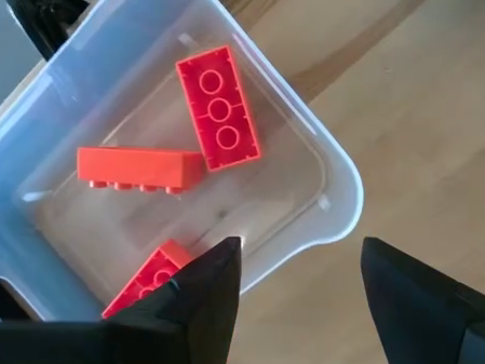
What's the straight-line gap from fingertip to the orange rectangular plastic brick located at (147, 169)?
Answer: 12.3 centimeters
